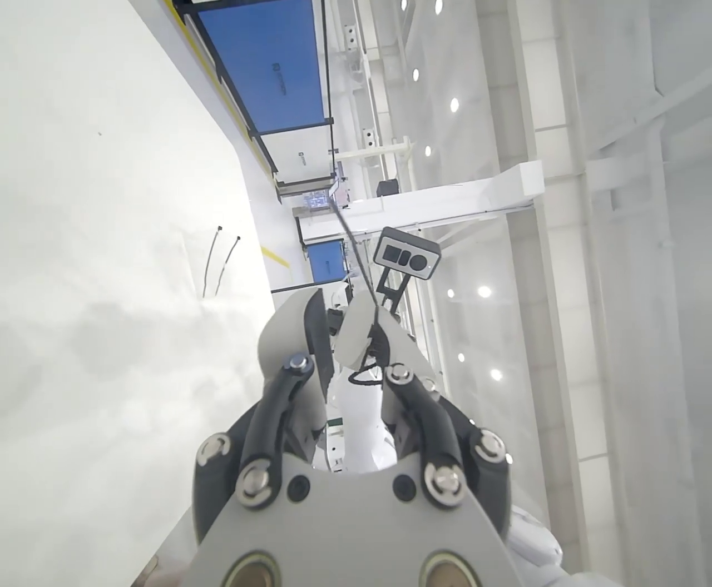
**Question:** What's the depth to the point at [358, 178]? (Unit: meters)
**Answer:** approx. 5.484 meters

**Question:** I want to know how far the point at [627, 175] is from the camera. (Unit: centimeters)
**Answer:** approx. 248.1 centimeters

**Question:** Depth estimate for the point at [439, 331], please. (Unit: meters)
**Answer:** approx. 5.979 meters

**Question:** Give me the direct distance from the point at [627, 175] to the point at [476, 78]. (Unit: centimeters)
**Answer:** approx. 268.1 centimeters

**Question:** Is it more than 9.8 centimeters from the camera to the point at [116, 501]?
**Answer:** yes

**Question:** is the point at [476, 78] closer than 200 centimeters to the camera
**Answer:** no

